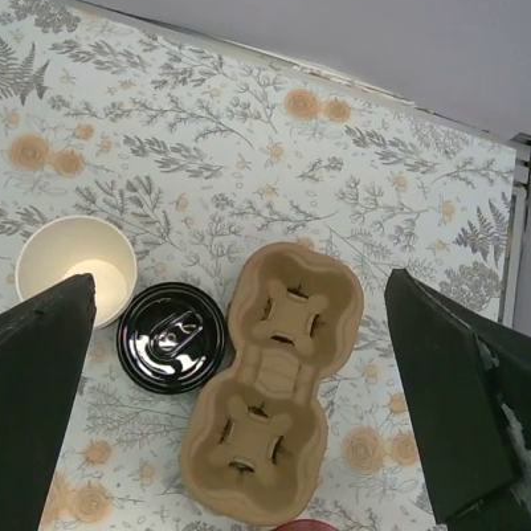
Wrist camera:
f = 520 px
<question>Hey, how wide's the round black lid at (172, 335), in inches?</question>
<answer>3.5 in</answer>
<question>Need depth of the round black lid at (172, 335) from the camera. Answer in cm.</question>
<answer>43.4 cm</answer>
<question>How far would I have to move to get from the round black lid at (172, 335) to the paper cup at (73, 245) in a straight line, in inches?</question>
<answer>4.4 in</answer>
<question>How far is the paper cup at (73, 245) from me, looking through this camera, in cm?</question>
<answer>42.6 cm</answer>
